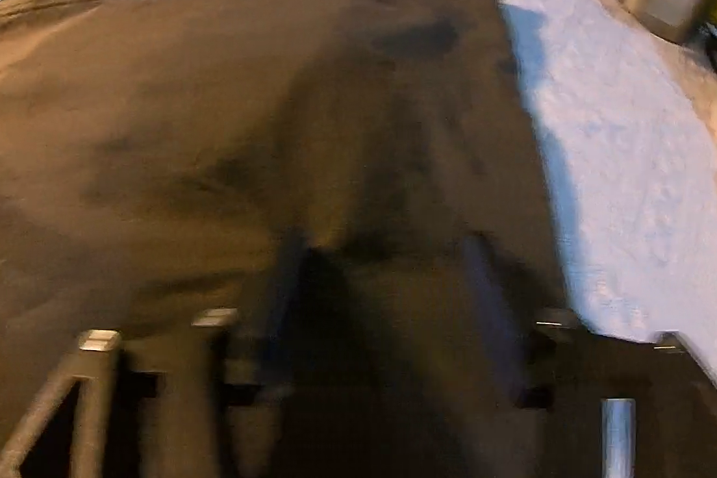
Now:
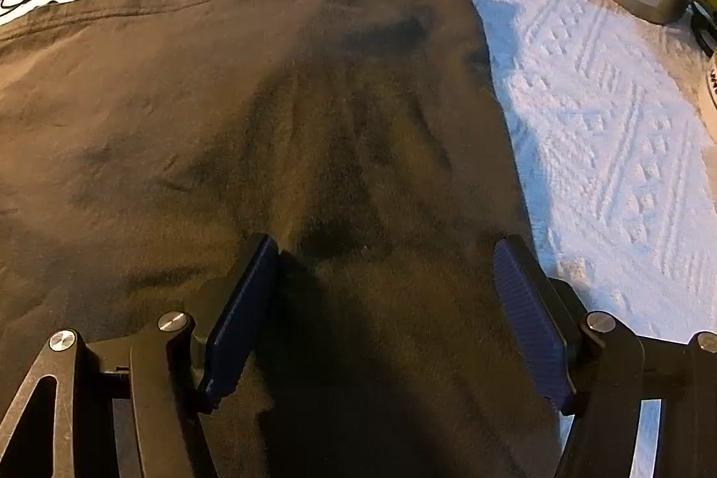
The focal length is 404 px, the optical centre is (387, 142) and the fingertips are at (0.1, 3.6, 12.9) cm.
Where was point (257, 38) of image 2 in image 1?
[284, 31]
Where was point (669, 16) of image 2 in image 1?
[686, 37]
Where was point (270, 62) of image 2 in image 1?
[299, 57]
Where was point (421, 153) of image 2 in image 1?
[455, 160]
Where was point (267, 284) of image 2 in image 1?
[299, 287]
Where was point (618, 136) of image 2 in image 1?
[639, 153]
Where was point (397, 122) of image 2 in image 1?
[430, 127]
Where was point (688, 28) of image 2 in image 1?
[702, 49]
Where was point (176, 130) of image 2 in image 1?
[200, 122]
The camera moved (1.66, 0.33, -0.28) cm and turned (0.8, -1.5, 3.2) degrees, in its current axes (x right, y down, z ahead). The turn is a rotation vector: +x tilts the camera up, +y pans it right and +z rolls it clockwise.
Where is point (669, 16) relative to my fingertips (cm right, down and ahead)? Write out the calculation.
In image 1: (686, 37)
Lens distortion: too large to triangulate
Estimated depth ≈ 20.3 cm
Right of the camera ≈ 18.2 cm
Down from the camera ≈ -8.1 cm
Offset = (right, down, depth) − fingertips = (18.2, -8.1, 20.3) − (0.1, 3.6, 12.9) = (18.1, -11.7, 7.4) cm
If I closed now, would that point be between the fingertips? no
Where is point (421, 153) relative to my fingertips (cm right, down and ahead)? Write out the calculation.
In image 1: (455, 160)
Lens distortion: small
Without the rotation = (455, 160) rotated by (-0.8, 1.5, -3.2) degrees = (467, 162)
Shift in x = 467 − 421 = 46 px
Pixels from centre = 467 − 387 = 80 px
Depth = (focal length × move right − pixels from centre × move ahead) / shift = (404 × 1.66 − 80 × (-0.28)) / 46 = (670.64 − (-22.4)) / 46 = 693.04 / 46 = 15.1 cm
Right of the camera = (x − centre x) × depth / focal length = (421 − 387) × 15.1 / 404 = 1.3 cm
Down from the camera = (y − centre y) × depth / focal length = (153 − 142) × 15.1 / 404 = 0.4 cm
Offset = (right, down, depth) − fingertips = (1.3, 0.4, 15.1) − (0.1, 3.6, 12.9) = (1.2, -3.2, 2.2) cm
If I closed now, would that point be between the fingertips? no
